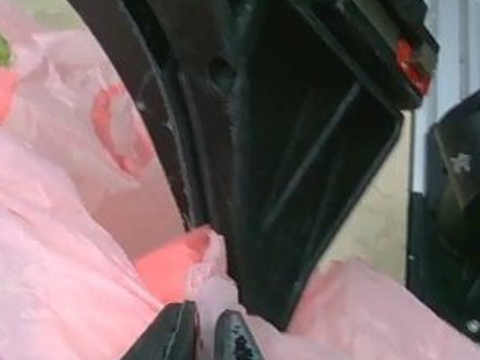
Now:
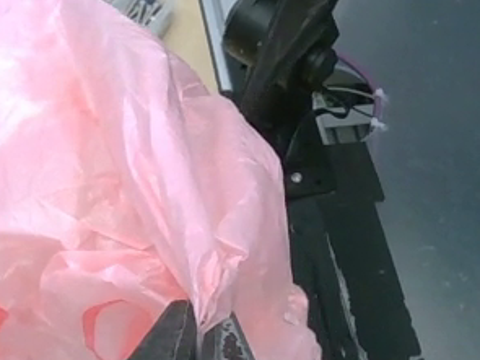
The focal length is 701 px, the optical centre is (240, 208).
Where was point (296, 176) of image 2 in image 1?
[474, 324]
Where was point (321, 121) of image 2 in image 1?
out of view
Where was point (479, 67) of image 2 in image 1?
out of view
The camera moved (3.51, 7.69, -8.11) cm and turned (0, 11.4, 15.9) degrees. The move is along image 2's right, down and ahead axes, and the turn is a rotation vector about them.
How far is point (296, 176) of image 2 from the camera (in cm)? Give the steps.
Same point in image 1: (474, 324)
Lens distortion: small
With the camera's turn undone = (474, 324) rotated by (0, -11.4, -15.9) degrees = (350, 272)
Shift in y = 272 − 176 = 96 px
Pixels from centre = 272 − 208 = 64 px
Depth = (focal length × move down − pixels from centre × move ahead) ÷ shift = (701 × 7.69 − 64 × (-8.11)) ÷ 96 = (5390.69 − (-519.04)) ÷ 96 = 5909.73 ÷ 96 = 61.6 cm
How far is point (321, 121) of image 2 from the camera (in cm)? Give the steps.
Same point in image 1: out of view, so can't triangulate
Depth ≈ 66.3 cm
